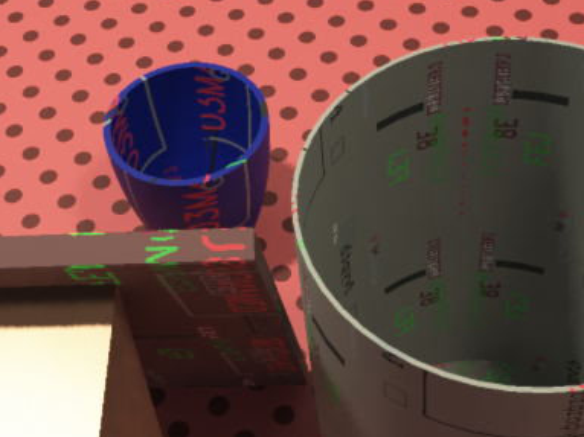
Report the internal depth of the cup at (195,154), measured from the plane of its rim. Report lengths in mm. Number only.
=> 62
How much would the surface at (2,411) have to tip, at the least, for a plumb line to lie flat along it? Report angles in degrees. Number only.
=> 90
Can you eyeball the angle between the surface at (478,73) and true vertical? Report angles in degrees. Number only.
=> 0
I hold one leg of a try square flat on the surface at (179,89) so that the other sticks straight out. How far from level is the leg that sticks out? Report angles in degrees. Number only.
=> 3
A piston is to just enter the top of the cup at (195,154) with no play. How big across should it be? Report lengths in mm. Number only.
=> 62
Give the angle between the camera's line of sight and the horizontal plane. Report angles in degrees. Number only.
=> 52
